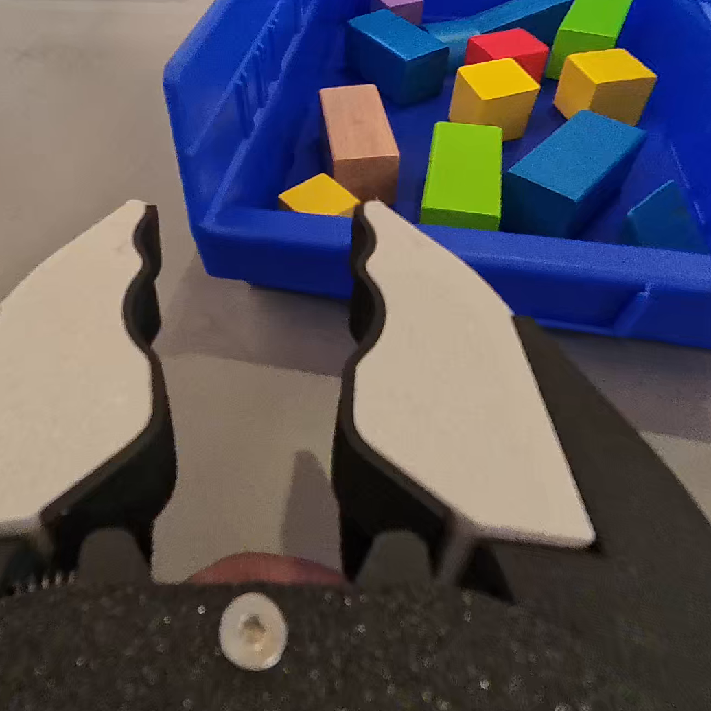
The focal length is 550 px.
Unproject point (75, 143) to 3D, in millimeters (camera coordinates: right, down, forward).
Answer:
(-165, -125, 287)

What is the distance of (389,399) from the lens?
0.266 ft

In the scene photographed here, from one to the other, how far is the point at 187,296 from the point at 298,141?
0.357ft

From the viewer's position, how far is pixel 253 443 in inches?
7.69

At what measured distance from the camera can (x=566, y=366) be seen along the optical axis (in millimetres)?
91

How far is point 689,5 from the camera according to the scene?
283mm

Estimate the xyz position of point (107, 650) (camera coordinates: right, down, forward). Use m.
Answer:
(-0.022, 0.025, 0.051)

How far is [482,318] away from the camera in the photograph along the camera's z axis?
0.10m

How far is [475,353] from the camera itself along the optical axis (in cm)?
9.0

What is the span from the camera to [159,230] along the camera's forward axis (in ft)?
0.82

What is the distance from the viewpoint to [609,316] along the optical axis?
189 mm

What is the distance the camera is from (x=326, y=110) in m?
0.25

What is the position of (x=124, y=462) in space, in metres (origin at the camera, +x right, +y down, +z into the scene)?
(-0.029, 0.013, 0.067)
